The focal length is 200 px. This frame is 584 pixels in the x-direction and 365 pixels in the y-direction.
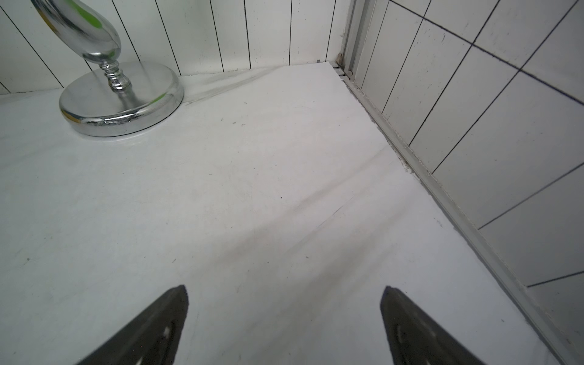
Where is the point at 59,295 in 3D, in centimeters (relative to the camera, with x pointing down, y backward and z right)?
(7.9, -15.3, -16.9)

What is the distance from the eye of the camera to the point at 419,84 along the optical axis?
0.294 m

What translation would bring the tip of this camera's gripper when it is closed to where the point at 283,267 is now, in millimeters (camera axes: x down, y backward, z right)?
(15, -73, -2)

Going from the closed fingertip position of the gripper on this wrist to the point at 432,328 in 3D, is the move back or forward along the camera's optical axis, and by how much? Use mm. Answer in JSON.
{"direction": "back", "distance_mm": 26}

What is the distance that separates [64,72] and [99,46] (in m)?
0.173

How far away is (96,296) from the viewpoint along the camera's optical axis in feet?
0.501

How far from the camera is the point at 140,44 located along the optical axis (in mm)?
327

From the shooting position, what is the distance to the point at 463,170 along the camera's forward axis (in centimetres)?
25.2

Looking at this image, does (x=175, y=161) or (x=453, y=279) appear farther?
(x=175, y=161)

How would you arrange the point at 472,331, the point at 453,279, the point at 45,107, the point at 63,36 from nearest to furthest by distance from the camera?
the point at 472,331, the point at 453,279, the point at 63,36, the point at 45,107

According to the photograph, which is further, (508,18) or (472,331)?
(508,18)

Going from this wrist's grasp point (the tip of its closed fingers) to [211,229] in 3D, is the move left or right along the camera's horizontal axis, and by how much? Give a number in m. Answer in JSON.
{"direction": "left", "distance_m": 0.068}

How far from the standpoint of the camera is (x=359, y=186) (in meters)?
0.223

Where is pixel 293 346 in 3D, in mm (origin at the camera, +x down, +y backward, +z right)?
(103, -137, 5)

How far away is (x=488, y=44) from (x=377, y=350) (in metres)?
0.294

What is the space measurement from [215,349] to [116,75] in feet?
1.071

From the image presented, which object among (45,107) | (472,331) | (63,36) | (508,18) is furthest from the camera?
(45,107)

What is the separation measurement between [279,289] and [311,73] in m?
0.356

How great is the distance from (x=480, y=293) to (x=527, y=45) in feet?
0.690

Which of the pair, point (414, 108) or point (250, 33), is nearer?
point (414, 108)

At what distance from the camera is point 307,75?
1.239 ft

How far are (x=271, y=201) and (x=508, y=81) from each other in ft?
0.855

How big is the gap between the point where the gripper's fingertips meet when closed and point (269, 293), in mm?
68

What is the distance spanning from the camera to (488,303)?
15.9cm

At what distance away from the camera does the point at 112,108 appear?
0.259m

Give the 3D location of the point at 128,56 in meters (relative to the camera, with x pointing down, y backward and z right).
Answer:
(-0.192, -0.334, -0.256)

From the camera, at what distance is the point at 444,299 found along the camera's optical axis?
0.520 ft
